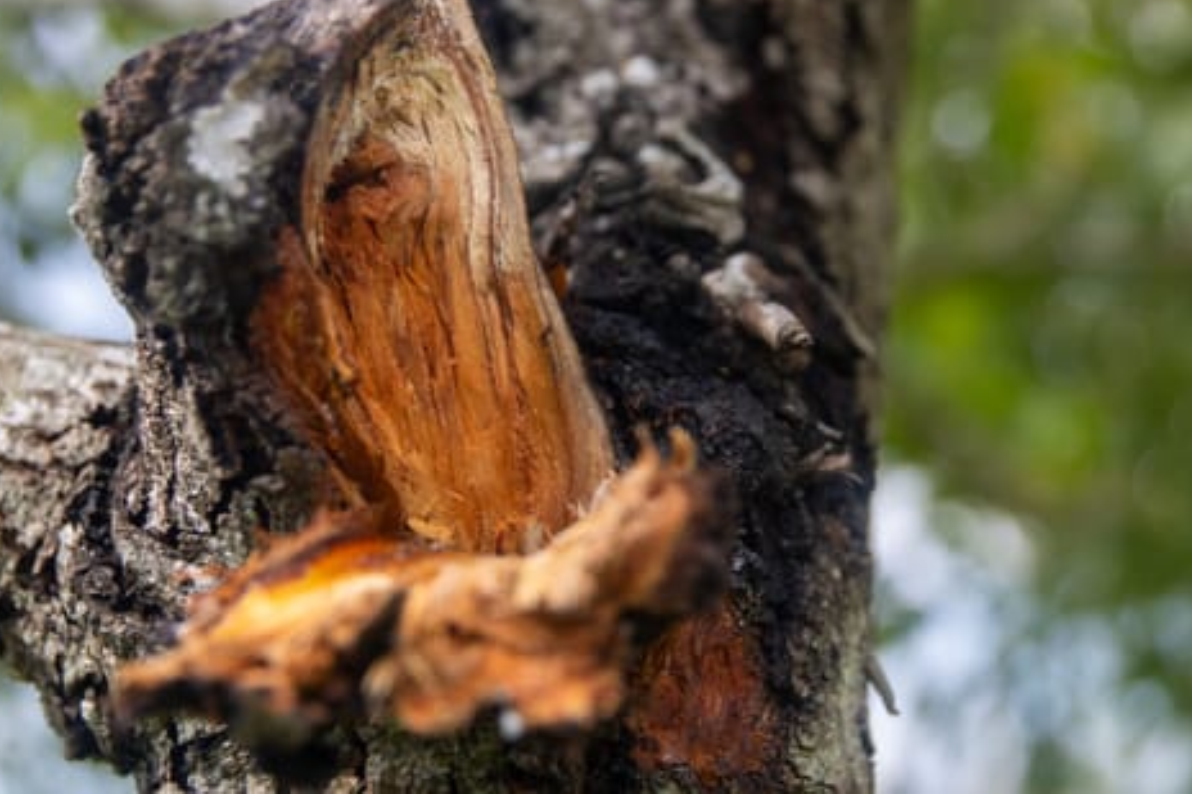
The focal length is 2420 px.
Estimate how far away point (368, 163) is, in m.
0.599
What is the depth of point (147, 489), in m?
0.618
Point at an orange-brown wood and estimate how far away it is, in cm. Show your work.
Pixel: (445, 620)
Edges: (116, 687), (718, 564)
Size in pixels = sqrt((718 - 116)^2 + (687 - 564)^2) = 614 px
Real size: about 13.0 cm
Depth = focal length * real size / size in pixels = 2420 * 13.0 / 614 = 51.2 cm
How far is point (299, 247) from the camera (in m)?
0.553
